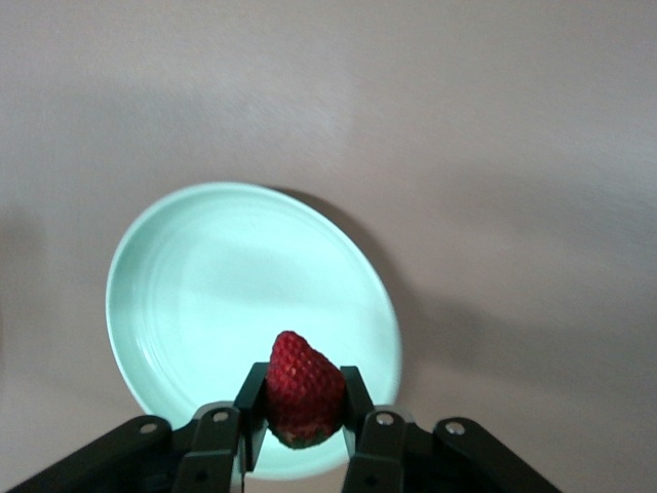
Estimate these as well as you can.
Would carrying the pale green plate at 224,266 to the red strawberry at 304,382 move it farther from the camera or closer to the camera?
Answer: closer
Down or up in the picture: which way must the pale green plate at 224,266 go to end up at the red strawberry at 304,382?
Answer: down
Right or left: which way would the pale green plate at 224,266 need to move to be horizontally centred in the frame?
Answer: right
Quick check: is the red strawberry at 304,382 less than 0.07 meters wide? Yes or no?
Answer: Yes
